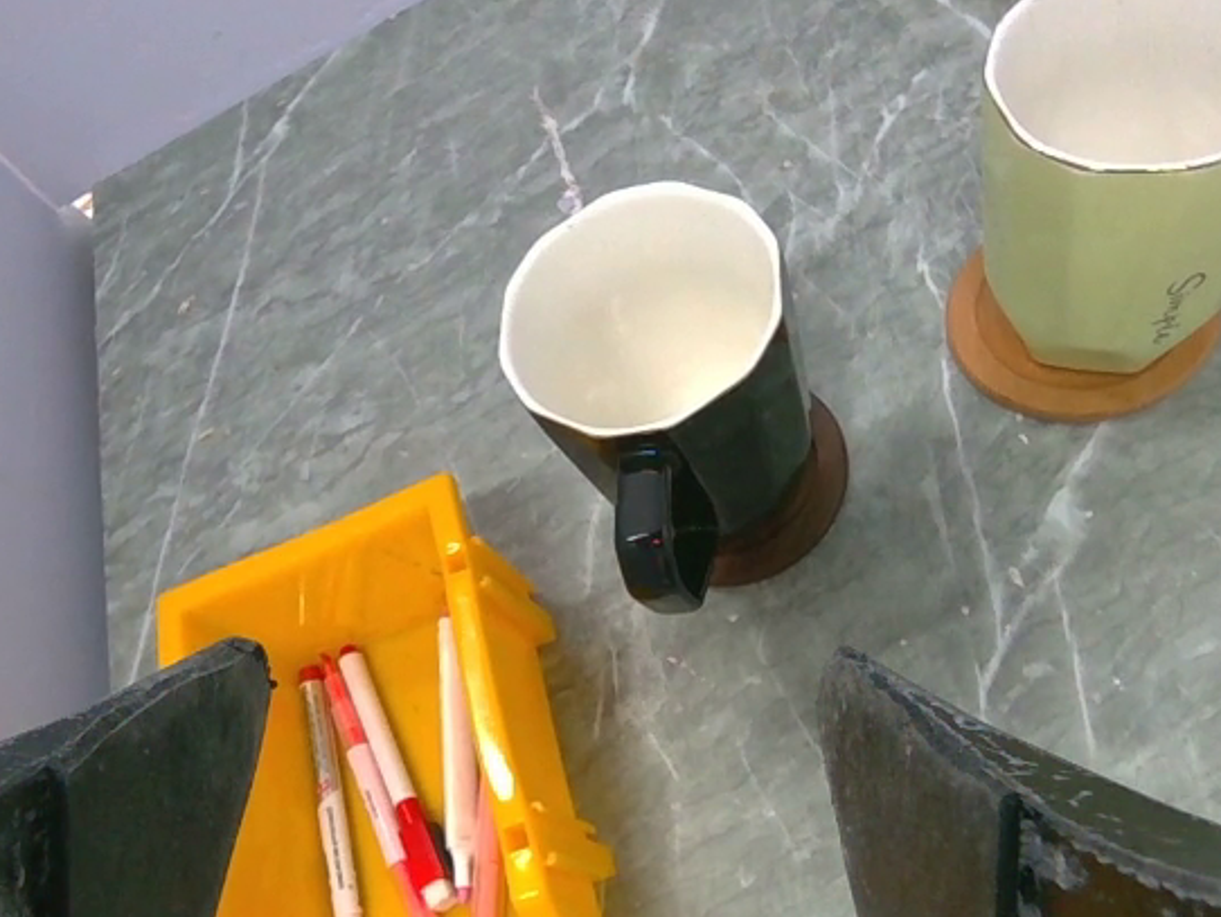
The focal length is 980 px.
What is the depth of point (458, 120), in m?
0.511
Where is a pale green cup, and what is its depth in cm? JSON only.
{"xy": [1165, 100], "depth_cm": 26.4}
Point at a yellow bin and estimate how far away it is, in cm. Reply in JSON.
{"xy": [363, 582], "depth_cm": 35.4}
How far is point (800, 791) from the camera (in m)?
0.322
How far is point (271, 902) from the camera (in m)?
0.328
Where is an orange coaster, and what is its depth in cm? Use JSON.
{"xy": [1039, 390], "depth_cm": 33.8}
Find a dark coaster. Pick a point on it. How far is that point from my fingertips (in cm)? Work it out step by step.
Where the fingertips would meet: at (536, 659), depth ~ 14.9 cm
Dark coaster: at (760, 550), depth ~ 34.5 cm
Forward = object depth - fingertip depth = 34.5 - 14.9 = 19.6 cm
Right of the fingertips ~ 7.1 cm
Down from the fingertips ~ -1.5 cm
Distance = sqrt(forward**2 + right**2 + down**2) = sqrt(19.6**2 + 7.1**2 + (-1.5)**2) = 20.9 cm
